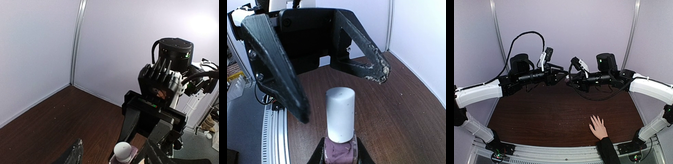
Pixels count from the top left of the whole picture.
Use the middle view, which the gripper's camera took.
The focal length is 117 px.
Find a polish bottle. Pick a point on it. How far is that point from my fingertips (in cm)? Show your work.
Where the fingertips would meet: at (339, 143), depth ≈ 9.2 cm
Polish bottle: at (339, 150), depth ≈ 6.2 cm
Forward = object depth - fingertip depth = 6.2 - 9.2 = -3.0 cm
Right of the fingertips ≈ -0.1 cm
Down from the fingertips ≈ -1.2 cm
Total distance = √(forward² + right² + down²) = √((-3.0)² + (-0.1)² + (-1.2)²) = 3.2 cm
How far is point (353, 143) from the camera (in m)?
0.067
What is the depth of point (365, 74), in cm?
9.8
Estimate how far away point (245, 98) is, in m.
0.555
